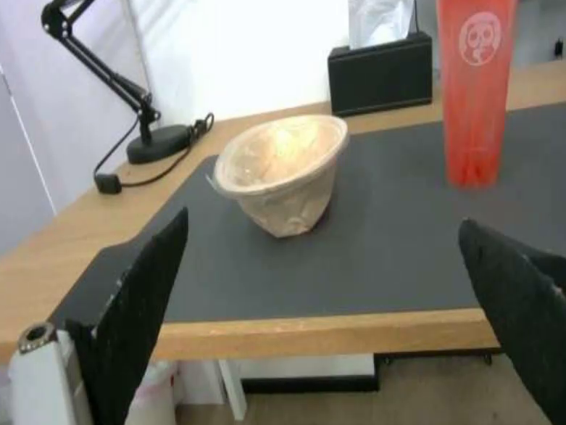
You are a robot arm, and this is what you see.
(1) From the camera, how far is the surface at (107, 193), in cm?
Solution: Maybe 63.5 centimetres.
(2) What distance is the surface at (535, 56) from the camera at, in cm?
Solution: 234.6 centimetres.
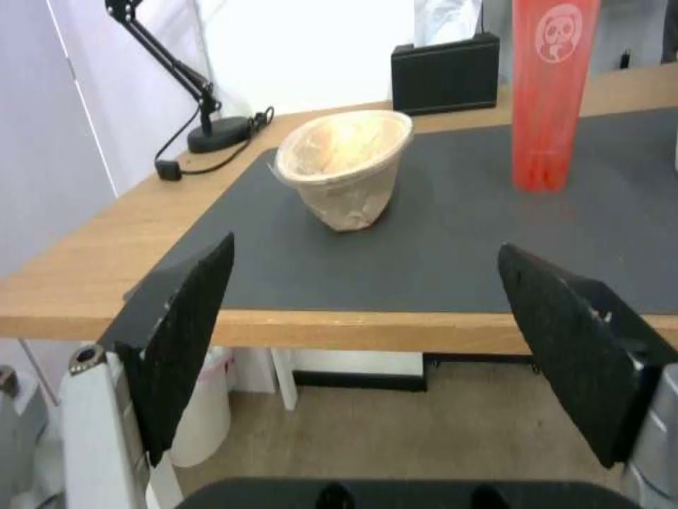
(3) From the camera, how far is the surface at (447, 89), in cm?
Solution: Maybe 64.6 centimetres.
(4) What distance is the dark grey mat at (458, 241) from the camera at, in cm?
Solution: 33.1 centimetres.
